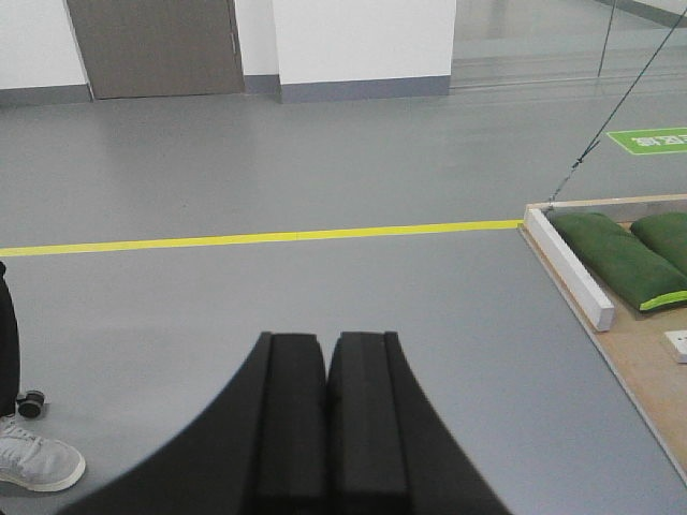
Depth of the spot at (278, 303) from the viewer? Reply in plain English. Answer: Roughly 153 cm from the viewpoint.
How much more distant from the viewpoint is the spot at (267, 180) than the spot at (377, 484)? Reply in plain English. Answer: Around 214 cm deeper.
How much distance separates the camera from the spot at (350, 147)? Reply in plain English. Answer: That's 248 cm.
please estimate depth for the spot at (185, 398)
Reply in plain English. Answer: The depth is 125 cm.
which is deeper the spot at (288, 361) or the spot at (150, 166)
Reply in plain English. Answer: My answer is the spot at (150, 166).
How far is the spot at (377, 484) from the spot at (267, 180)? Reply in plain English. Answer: approx 218 cm
